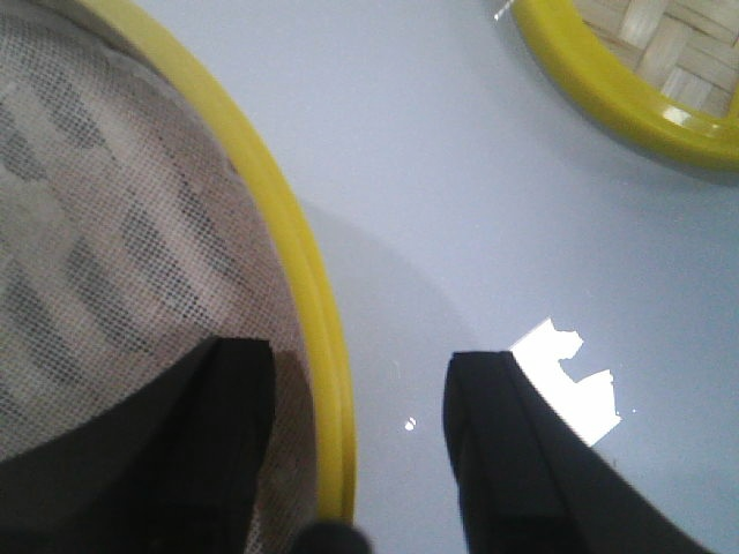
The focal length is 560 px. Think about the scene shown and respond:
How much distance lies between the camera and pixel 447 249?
0.230 metres

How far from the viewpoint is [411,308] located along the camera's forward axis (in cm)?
22.6

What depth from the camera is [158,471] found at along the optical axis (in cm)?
7.8

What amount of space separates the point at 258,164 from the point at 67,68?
58 millimetres

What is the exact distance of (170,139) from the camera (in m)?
0.144

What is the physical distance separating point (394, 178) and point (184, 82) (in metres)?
0.112

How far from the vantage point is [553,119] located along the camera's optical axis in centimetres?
24.1

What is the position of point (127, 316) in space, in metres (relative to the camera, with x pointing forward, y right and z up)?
(0.143, -0.061, -0.016)

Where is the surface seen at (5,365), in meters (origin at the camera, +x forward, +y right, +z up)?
(0.143, -0.091, -0.029)

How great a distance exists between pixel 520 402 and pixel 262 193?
0.075 meters

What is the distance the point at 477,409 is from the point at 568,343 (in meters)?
0.152

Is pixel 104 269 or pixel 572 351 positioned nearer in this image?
pixel 104 269

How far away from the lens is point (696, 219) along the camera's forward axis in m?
0.242

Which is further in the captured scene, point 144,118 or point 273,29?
point 273,29

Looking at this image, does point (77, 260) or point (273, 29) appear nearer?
point (77, 260)

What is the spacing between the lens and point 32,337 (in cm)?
14.3

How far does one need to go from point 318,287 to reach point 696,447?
7.30 inches

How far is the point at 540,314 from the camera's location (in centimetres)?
23.1

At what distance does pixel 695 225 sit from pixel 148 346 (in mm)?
220

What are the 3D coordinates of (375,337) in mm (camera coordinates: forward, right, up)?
(223, 2, -34)

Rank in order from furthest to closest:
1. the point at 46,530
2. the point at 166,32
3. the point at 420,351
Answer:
1. the point at 420,351
2. the point at 166,32
3. the point at 46,530

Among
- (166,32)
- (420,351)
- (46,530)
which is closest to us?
(46,530)

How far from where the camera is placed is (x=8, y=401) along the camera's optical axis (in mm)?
141
